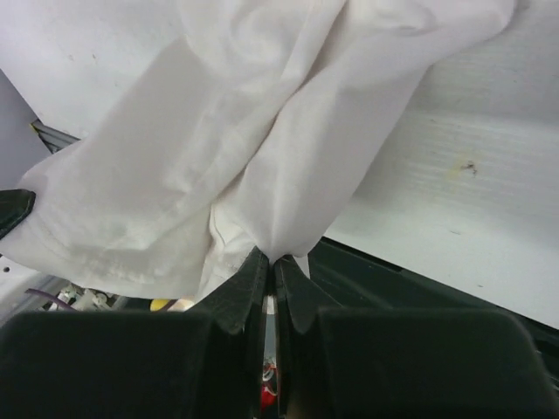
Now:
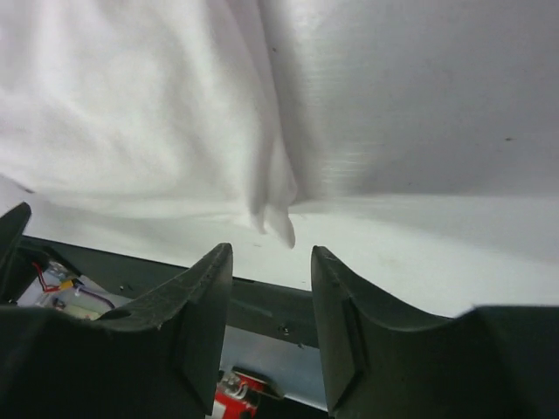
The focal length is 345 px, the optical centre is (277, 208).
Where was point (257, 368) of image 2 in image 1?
hidden
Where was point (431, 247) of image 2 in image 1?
out of view
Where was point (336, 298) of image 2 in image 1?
on the gripper
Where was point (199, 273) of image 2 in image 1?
on the gripper
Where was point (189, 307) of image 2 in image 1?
on the gripper
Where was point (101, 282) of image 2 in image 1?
hidden
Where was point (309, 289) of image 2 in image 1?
[478, 294]
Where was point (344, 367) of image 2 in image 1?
on the gripper
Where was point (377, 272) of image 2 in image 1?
out of view
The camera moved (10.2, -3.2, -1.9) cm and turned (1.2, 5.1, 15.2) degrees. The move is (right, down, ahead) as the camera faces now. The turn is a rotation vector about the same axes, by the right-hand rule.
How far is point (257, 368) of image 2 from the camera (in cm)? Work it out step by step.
In image 1: hidden, so can't triangulate
Depth ≈ 60.4 cm
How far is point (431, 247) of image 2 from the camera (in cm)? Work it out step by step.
In image 1: out of view, so can't triangulate
Depth ≈ 16.6 cm
